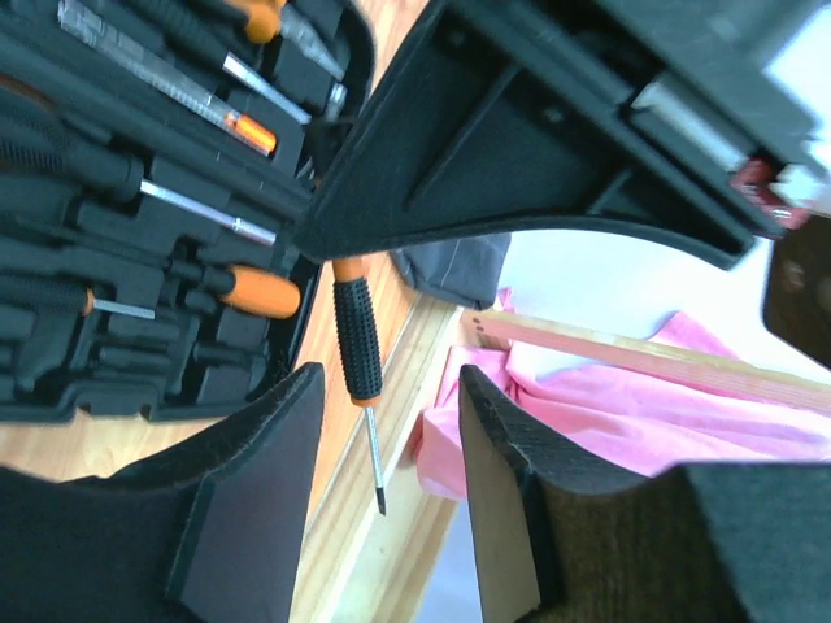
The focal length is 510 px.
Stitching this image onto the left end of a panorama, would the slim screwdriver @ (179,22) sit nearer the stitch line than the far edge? No.
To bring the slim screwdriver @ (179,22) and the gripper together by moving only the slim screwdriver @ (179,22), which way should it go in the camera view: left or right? Right.
